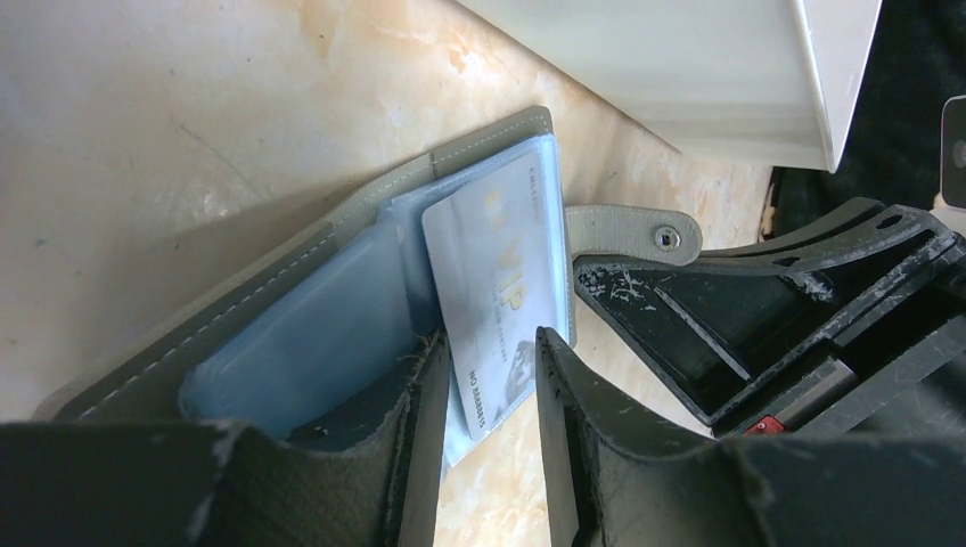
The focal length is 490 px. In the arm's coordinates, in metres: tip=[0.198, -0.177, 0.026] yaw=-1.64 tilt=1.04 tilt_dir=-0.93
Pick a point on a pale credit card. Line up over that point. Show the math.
Pale credit card: at (494, 225)
Going straight down, the gripper lands at: (474, 332)
Offset right in the image ≈ 0.008 m
Offset up in the image ≈ 0.033 m
Image right, in the arm's axes = (cos(yaw), sin(yaw)) = (cos(-1.64), sin(-1.64)) = (-0.069, -0.998)
Image up, in the arm's axes = (-sin(yaw), cos(yaw)) = (0.998, -0.069)
Move = offset right * image right + offset up * image up = 0.008 * (-0.069, -0.998) + 0.033 * (0.998, -0.069) = (0.032, -0.010) m
New position = tip + move = (0.198, -0.177) + (0.032, -0.010) = (0.230, -0.187) m
Length of the move = sqrt(0.032^2 + (-0.010)^2) = 0.034 m
Lined up to begin with (within 0.02 m)? 0.034 >= 0.02, so no
